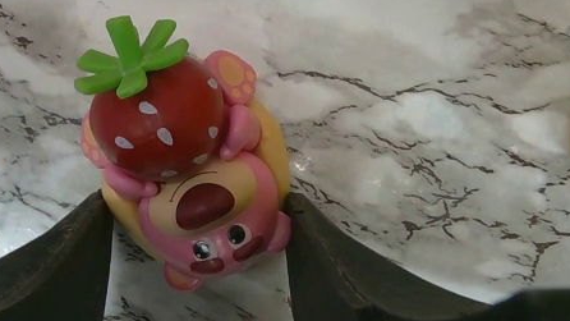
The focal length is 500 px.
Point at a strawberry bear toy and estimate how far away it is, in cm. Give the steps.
Location: (189, 154)
Opposite edges: (126, 16), (240, 269)
Apparent size = sqrt((240 - 126)**2 + (269 - 16)**2) = 277 px
True size ~ 6.8 cm
Depth = focal length * true size / apparent size = 500 * 6.8 / 277 = 12.3 cm
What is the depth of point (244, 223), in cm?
12.5
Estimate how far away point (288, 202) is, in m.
0.14
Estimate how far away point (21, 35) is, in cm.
15.8
